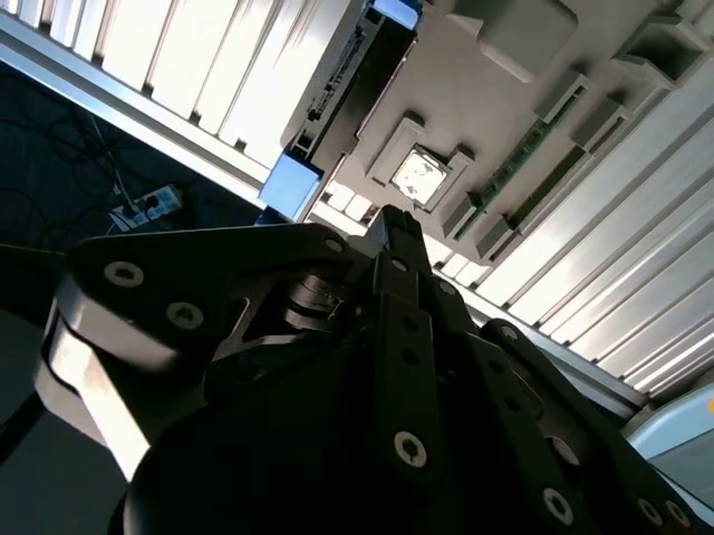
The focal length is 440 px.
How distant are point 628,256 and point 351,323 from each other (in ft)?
1.194

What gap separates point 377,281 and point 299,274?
0.020m

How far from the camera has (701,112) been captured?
1.034 ft

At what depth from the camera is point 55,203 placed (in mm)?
1316

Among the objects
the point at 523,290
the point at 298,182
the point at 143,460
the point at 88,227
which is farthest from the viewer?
the point at 88,227

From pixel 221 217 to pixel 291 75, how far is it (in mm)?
1050

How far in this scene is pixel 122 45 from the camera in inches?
12.59

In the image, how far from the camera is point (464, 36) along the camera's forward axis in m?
0.295

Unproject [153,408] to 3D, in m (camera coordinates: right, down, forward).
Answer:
(-0.033, 0.023, 0.070)

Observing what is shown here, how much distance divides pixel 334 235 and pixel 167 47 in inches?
11.03

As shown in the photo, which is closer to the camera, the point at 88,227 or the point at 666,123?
the point at 666,123

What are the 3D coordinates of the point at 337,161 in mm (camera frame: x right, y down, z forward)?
(-8, -46, 194)

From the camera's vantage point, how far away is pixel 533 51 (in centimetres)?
17.5

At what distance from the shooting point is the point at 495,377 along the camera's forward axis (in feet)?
0.300

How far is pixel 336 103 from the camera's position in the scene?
0.595ft

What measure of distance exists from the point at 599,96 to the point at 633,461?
291 millimetres

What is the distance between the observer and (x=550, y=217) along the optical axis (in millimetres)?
368

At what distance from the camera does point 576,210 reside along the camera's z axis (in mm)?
362

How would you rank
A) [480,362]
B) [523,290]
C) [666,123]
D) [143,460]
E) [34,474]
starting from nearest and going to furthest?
[143,460]
[480,362]
[666,123]
[523,290]
[34,474]

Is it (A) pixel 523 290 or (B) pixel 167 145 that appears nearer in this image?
(B) pixel 167 145

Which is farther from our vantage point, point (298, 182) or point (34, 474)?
point (34, 474)

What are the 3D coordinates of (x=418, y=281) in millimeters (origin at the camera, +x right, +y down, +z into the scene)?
(19, 5, 131)
